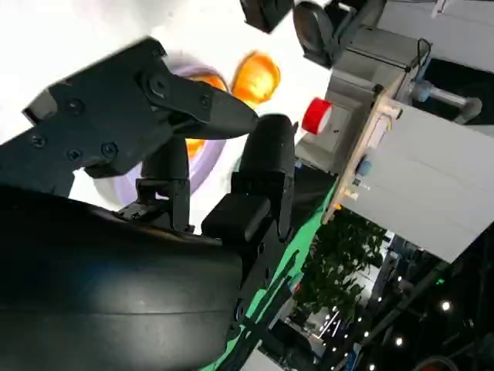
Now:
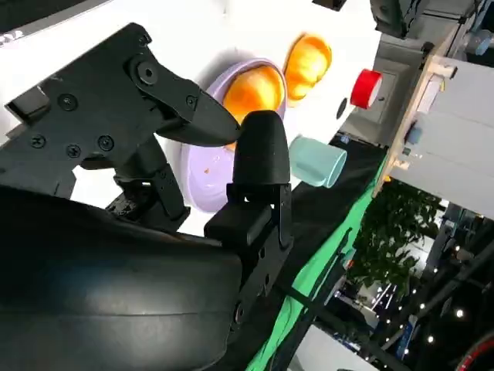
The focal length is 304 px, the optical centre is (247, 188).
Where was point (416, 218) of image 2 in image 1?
[363, 247]
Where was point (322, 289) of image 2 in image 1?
[267, 311]
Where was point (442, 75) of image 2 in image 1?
[389, 115]
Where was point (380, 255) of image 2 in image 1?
[328, 282]
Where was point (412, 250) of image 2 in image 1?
[358, 278]
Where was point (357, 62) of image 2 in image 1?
[309, 89]
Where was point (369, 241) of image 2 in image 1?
[319, 267]
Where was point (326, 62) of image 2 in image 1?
[274, 83]
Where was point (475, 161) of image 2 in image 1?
[416, 197]
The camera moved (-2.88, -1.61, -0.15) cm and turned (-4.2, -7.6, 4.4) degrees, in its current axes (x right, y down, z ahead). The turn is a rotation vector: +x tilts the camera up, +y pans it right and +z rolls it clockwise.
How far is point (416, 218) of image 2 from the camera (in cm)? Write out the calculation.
In image 1: (363, 247)
Lens distortion: small
Without the rotation = (363, 247) rotated by (4.2, 7.6, -4.4) degrees = (414, 216)
Parallax in x = 414 - 416 = -2 px, too small to triangulate
Estimated depth ≈ 367.1 cm
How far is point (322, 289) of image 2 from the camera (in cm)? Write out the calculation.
In image 1: (267, 311)
Lens distortion: small
Without the rotation = (267, 311) rotated by (4.2, 7.6, -4.4) degrees = (316, 284)
Parallax in x = 316 - 322 = -6 px, too small to triangulate
Estimated depth ≈ 128.3 cm
